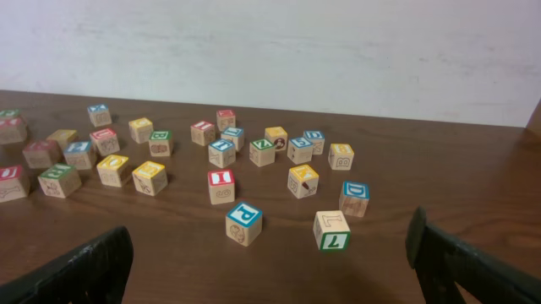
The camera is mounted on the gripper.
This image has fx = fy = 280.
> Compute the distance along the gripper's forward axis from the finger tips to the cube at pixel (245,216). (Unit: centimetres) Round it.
16 cm
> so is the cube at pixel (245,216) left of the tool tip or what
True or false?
true
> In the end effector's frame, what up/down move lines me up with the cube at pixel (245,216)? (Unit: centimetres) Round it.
down 11 cm
